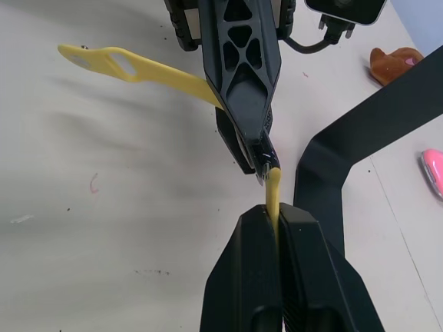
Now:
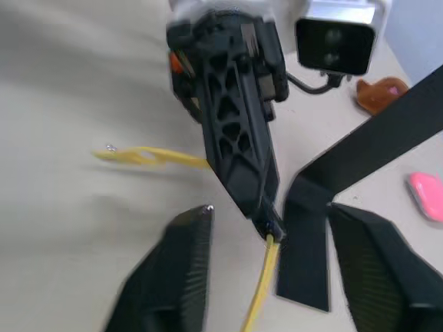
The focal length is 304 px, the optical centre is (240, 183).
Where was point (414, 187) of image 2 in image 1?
[428, 164]
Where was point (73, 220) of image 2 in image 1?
[53, 169]
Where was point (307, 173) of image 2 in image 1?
[321, 137]
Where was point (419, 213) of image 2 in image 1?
[432, 192]
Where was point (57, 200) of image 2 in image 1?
[33, 144]
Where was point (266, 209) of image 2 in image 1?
moved
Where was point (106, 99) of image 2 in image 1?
[96, 36]
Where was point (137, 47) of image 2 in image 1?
out of view
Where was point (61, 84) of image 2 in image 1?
[41, 11]
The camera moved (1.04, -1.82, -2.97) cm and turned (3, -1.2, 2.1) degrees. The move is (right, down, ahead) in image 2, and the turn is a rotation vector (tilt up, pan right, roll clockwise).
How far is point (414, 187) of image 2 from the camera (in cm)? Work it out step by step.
Match in image 1: (428, 164)
Lens distortion: small
Corrected for the turn = (428, 164) rotated by (-3, 1.2, -2.1) degrees = (436, 173)
Disparity in x = 436 - 414 = 22 px
Pixels from centre = 436 - 240 = 196 px
Depth = (focal length * move right - pixels from centre * move ahead) / disparity = (304 * 1.04 - 196 * (-2.97)) / 22 = (316.16 - (-582.12)) / 22 = 898.28 / 22 = 40.8 cm
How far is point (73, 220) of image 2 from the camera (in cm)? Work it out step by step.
Match in image 1: (53, 169)
Lens distortion: small
Corrected for the turn = (53, 169) rotated by (-3, 1.2, -2.1) degrees = (62, 192)
Disparity in y = 192 - 220 = -28 px
Pixels from centre = 192 - 183 = 9 px
Depth = (focal length * move down - pixels from centre * move ahead) / disparity = (304 * (-1.82) - 9 * (-2.97)) / (-28) = (-553.28 - (-26.73)) / (-28) = -526.55 / (-28) = 18.8 cm
